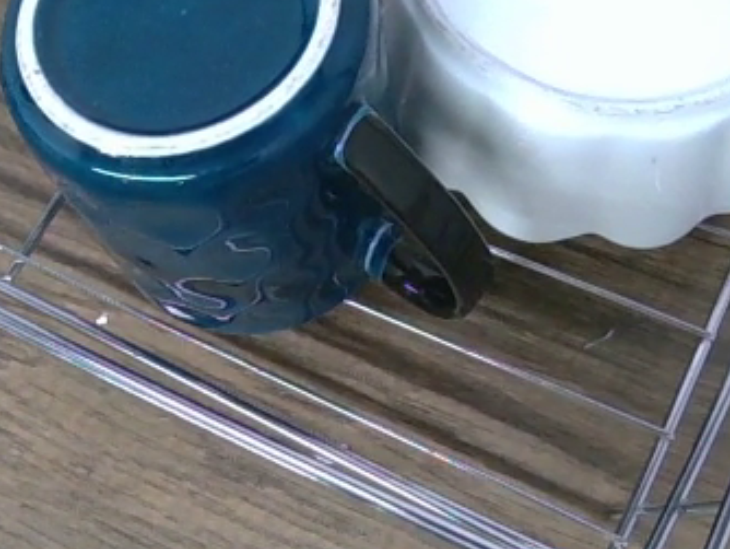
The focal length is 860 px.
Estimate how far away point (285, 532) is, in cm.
25.3
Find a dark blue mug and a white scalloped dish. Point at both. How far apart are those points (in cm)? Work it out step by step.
Dark blue mug: at (193, 75), depth: about 17.5 cm
White scalloped dish: at (626, 16), depth: about 20.6 cm
Gap across the image: about 10.4 cm
Depth gap = 20.6 - 17.5 = 3.1 cm
Total distance = sqrt(gap across the image^2 + depth gap^2) = sqrt(10.4^2 + 3.1^2) = 10.9 cm
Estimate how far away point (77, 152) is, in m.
0.172
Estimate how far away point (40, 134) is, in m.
0.175
